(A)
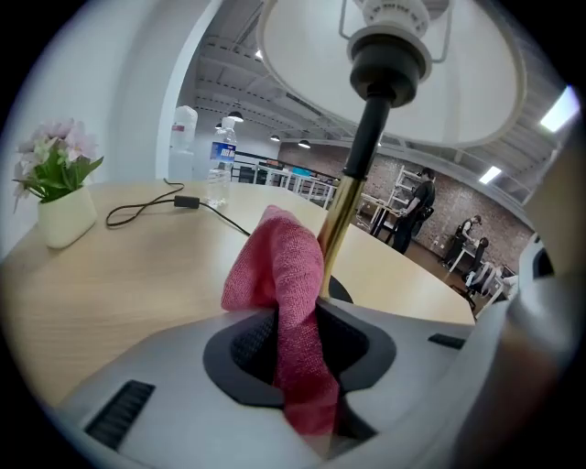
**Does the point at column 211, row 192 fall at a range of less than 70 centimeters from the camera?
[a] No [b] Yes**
[b]

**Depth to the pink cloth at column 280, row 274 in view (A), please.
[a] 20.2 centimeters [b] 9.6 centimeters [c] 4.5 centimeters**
[b]

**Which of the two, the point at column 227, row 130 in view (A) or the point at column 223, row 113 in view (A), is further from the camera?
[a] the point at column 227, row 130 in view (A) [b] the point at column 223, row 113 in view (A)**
[b]

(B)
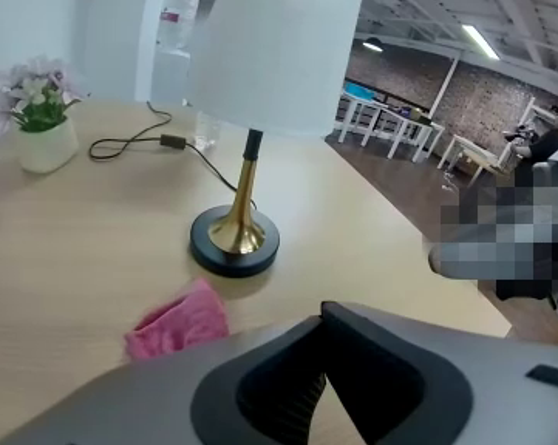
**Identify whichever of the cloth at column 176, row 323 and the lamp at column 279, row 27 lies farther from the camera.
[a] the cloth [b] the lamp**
[a]

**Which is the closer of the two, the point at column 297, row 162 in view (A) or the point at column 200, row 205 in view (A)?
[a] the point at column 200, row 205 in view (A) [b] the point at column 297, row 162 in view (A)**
[a]

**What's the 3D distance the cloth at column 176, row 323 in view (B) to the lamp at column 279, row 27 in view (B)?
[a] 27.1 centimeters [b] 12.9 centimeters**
[a]

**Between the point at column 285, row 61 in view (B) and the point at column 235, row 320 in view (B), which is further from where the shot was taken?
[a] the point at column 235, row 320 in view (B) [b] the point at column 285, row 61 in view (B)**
[a]

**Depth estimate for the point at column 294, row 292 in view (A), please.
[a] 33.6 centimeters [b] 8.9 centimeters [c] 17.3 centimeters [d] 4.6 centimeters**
[b]

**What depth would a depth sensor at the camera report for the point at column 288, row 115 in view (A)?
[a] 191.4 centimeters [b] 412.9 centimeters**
[b]

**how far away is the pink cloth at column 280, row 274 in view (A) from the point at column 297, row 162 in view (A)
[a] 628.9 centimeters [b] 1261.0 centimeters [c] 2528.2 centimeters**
[a]

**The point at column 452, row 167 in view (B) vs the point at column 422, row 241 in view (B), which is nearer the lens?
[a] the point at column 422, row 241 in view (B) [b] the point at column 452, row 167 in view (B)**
[a]

